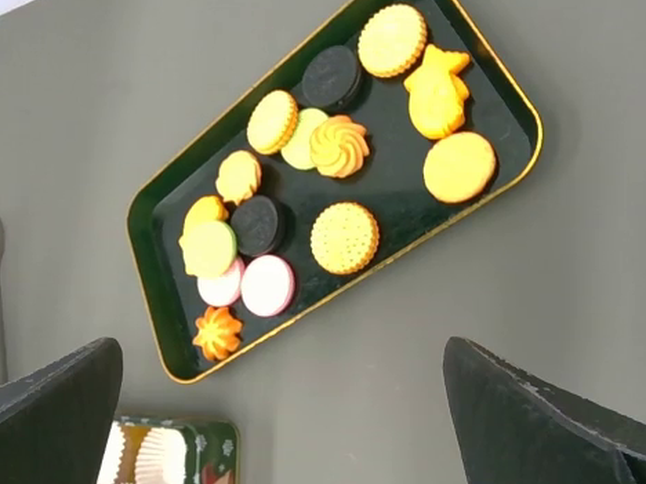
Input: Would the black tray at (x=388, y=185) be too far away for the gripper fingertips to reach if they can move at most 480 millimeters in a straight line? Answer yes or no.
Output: no
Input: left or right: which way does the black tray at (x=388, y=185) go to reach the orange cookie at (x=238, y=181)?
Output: left
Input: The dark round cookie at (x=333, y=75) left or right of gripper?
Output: right
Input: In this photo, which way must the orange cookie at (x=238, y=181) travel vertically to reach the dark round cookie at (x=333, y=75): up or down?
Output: up
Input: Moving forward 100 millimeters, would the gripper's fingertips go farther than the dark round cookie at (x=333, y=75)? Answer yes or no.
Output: no
